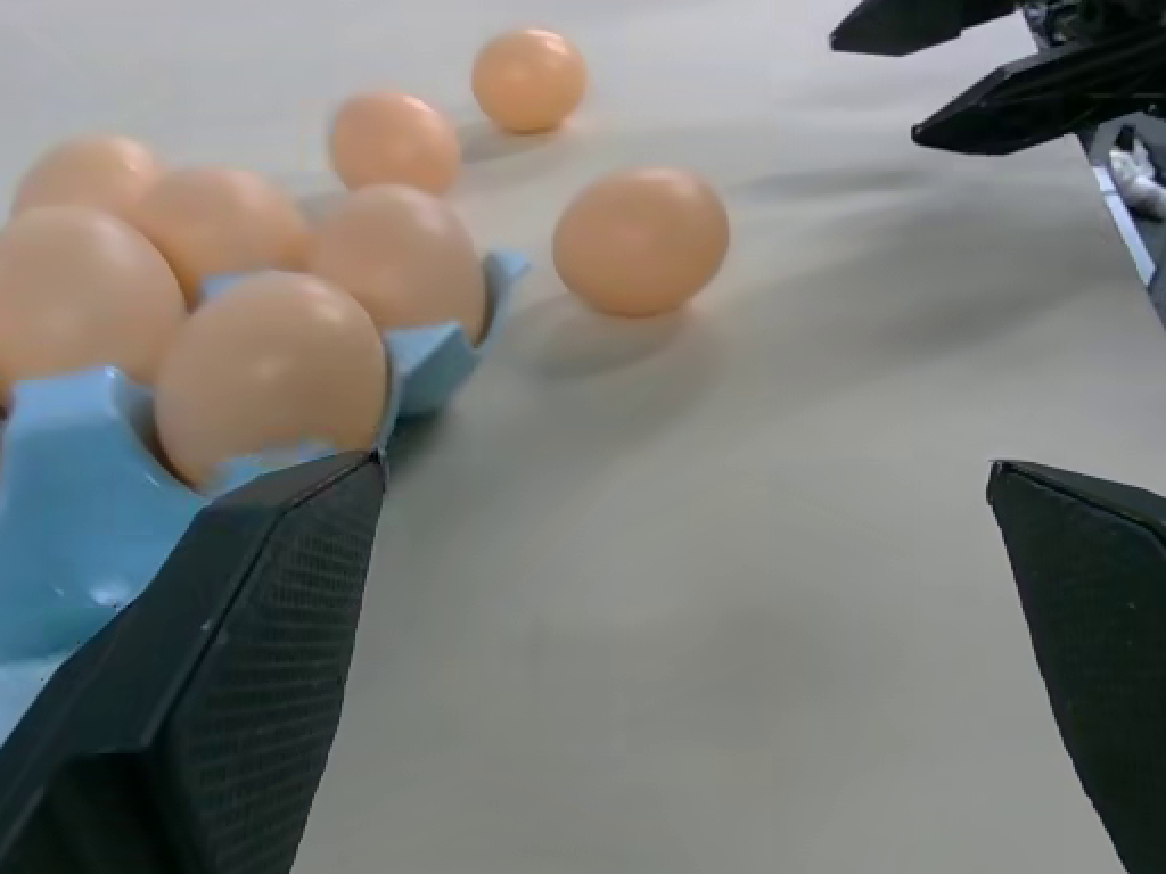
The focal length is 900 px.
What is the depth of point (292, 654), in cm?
7.5
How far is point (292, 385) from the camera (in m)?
0.162
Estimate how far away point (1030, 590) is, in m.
0.095
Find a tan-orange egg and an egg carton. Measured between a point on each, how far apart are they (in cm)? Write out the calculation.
Tan-orange egg: pixel (274, 367), depth: about 16.1 cm
Egg carton: pixel (83, 517), depth: about 15.9 cm
Offset in the image plane: about 4.3 cm
Depth offset = 16.1 - 15.9 = 0.2 cm
Distance = sqrt(offset in the image plane^2 + depth offset^2) = sqrt(4.3^2 + 0.2^2) = 4.3 cm
